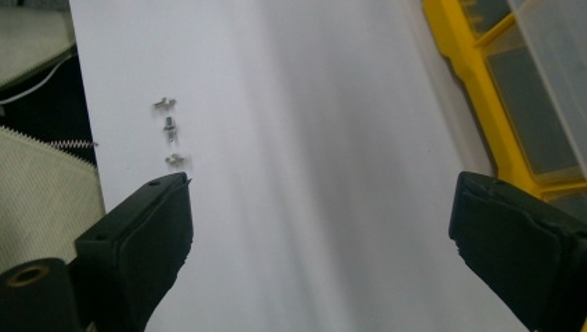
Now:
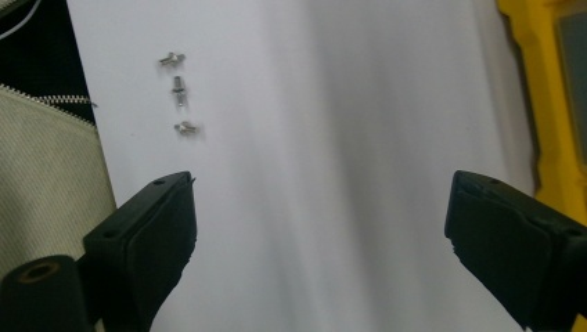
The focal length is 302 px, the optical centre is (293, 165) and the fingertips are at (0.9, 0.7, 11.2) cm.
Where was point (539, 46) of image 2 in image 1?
[476, 78]
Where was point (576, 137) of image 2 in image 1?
[522, 151]
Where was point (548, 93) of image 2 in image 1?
[492, 115]
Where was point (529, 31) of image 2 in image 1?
[466, 67]
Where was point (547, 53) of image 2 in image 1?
[484, 83]
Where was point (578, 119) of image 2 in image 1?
[520, 135]
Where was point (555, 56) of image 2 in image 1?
[491, 85]
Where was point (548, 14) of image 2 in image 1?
[478, 54]
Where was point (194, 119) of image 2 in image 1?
[182, 151]
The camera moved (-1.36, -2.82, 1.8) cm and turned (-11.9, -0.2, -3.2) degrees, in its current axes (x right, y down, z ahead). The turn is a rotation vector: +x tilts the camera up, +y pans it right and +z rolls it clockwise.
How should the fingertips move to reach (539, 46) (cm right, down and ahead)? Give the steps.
Match in image 1: (476, 78)
Lens distortion: small
With the camera's turn undone = (476, 78) rotated by (11.9, 0.2, 3.2) degrees = (500, 16)
Disparity in x = 500 - 539 = -39 px
Pixels from centre = 500 - 293 = 207 px
Depth = (focal length · move right - pixels from centre · move ahead) / disparity = (302 · (-1.36) - 207 · 1.8) / (-39) = (-410.72 - 372.6) / (-39) = -783.32 / (-39) = 20.1 cm
Right of the camera ≈ 16.6 cm
Down from the camera ≈ -8.0 cm
Offset = (right, down, depth) - fingertips = (16.6, -8.0, 20.1) - (0.9, 0.7, 11.2) = (15.7, -8.7, 8.9) cm
Would closing now pinch that exact spot? no
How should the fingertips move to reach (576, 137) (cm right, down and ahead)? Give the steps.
Match in image 1: (522, 151)
Lens distortion: small
With the camera's turn undone = (522, 151) rotated by (11.9, 0.2, 3.2) degrees = (532, 100)
Disparity in x = 532 - 576 = -44 px
Pixels from centre = 532 - 293 = 239 px
Depth = (focal length · move right - pixels from centre · move ahead) / disparity = (302 · (-1.36) - 239 · 1.8) / (-44) = (-410.72 - 430.2) / (-44) = -840.92 / (-44) = 19.1 cm
Right of the camera ≈ 18.1 cm
Down from the camera ≈ -1.8 cm
Offset = (right, down, depth) - fingertips = (18.1, -1.8, 19.1) - (0.9, 0.7, 11.2) = (17.2, -2.5, 7.9) cm
Would closing now pinch that exact spot? no
